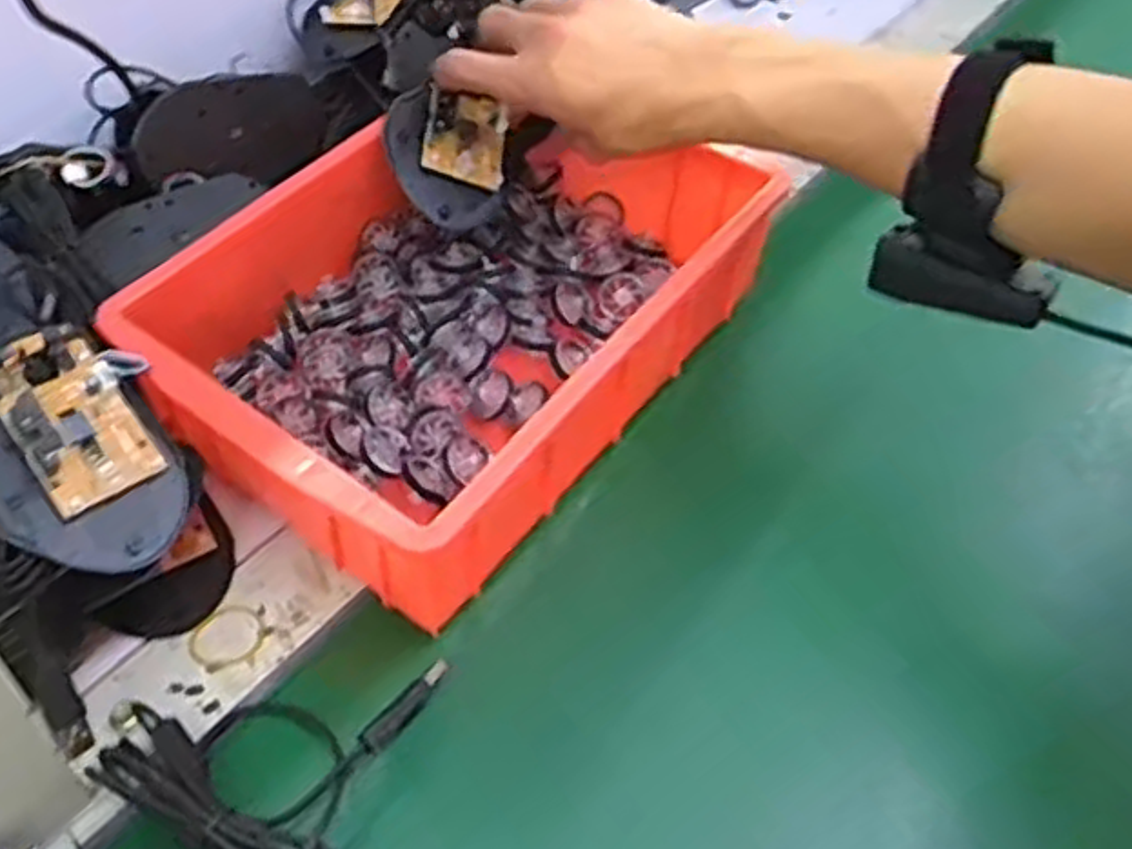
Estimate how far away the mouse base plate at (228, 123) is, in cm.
58.9
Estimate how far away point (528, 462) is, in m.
0.487
